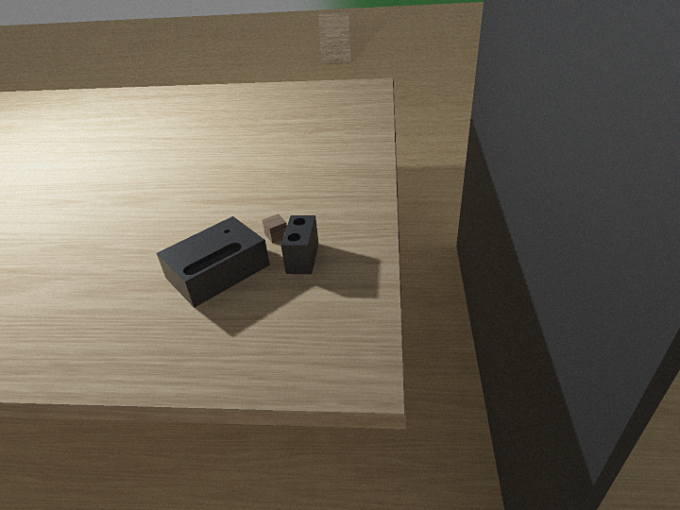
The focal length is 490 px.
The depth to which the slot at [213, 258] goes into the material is 0.9 cm.
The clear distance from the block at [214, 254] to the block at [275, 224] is 3.5 cm.
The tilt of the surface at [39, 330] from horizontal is 0°.
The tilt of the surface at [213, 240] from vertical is 90°.
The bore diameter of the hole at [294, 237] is 2.0 cm.
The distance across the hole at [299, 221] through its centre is 2.0 cm.
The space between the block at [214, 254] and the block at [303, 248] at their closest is 2.9 cm.
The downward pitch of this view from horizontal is 39°.
